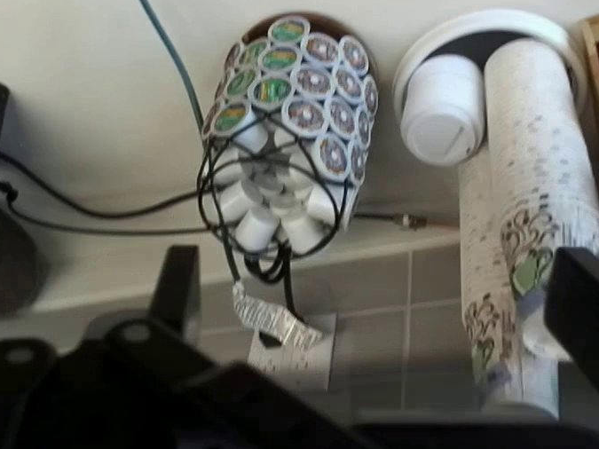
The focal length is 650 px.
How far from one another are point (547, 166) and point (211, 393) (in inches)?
22.96

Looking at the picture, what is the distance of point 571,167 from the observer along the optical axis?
2.025ft

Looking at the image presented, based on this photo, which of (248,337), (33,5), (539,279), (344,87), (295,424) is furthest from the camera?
(248,337)

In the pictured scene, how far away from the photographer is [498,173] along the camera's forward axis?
66.3 centimetres

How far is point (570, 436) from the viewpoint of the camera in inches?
3.81

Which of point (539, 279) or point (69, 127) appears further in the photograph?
point (69, 127)

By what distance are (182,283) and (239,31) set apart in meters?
0.734

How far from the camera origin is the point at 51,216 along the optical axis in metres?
1.145

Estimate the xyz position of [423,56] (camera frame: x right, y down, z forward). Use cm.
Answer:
(14.7, -20.2, 78.4)

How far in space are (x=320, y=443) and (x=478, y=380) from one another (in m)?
0.545

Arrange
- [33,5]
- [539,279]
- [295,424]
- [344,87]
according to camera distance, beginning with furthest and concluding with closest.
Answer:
[33,5] → [344,87] → [539,279] → [295,424]

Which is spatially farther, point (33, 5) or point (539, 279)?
point (33, 5)

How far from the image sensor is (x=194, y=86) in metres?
0.894

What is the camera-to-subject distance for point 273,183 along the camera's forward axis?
75.4 centimetres

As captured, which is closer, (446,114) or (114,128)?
(446,114)

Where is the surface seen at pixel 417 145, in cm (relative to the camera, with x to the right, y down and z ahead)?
(13.7, -9.4, 77.3)

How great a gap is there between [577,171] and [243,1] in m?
0.429

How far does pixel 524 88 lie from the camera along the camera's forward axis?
2.313 ft

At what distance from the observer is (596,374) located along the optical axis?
5.69 inches

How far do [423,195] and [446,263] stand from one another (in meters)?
0.118

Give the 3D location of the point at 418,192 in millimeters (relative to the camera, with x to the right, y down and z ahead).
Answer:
(171, -47, 960)

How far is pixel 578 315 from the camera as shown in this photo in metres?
0.151

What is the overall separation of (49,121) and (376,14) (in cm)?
52.8
